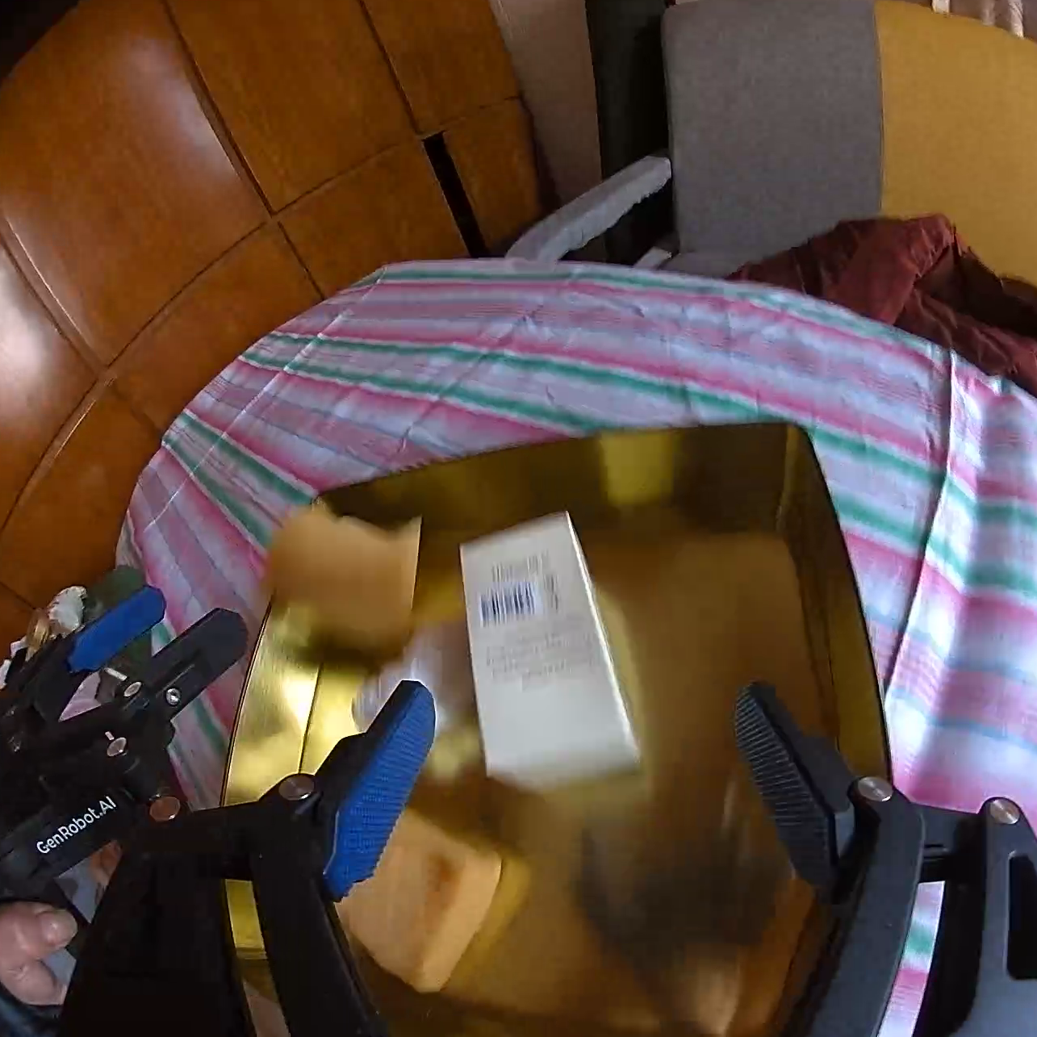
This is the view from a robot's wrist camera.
The white box at (552, 711) won't move. To reach it, does the gold tray at (659, 896) go up or down in the image?
Answer: up
So the gripper opens to 40 millimetres. Is the white box at (552, 711) too wide for it?
Answer: Yes
